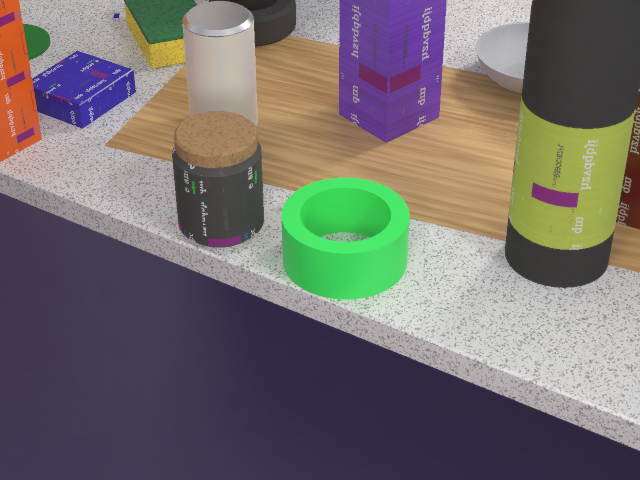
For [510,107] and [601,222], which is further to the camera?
[510,107]

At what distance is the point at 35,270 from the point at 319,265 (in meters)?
1.37

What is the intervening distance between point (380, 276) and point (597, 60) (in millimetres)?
249

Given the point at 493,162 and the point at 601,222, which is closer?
the point at 601,222

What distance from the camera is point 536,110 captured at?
955 mm

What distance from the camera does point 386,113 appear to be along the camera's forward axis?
119.0 centimetres

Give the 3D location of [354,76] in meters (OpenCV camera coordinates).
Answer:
(0.033, -0.157, 1.206)

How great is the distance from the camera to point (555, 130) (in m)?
0.95

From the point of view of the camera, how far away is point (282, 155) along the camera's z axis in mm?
1194

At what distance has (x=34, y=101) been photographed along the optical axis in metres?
1.19

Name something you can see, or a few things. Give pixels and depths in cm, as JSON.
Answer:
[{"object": "jar", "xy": [218, 179], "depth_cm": 103.2}, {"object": "sponge", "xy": [158, 29], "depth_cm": 132.1}]

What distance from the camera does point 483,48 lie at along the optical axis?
4.279 feet

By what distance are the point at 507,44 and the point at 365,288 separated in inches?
16.68

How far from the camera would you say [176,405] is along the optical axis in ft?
6.58

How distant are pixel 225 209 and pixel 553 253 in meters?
0.27

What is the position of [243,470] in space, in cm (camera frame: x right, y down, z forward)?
(-11.6, 34.8, 189.4)

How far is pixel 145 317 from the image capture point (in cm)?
217.4
